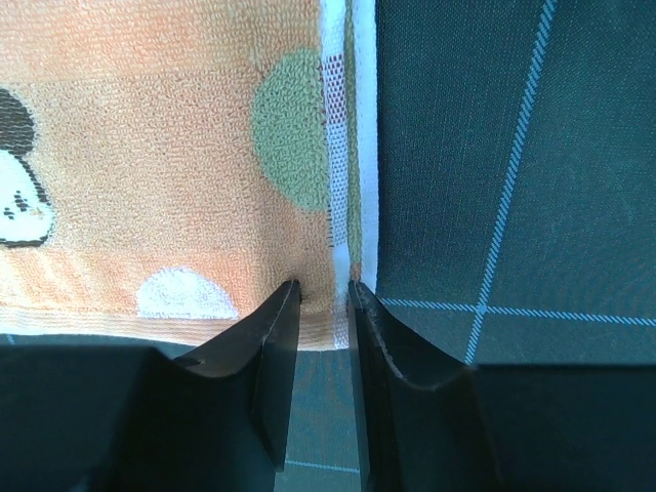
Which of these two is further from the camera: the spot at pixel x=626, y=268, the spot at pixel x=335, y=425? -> the spot at pixel x=335, y=425
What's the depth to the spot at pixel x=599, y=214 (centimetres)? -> around 12.6 cm
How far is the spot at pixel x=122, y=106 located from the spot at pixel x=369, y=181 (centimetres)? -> around 8.0 cm
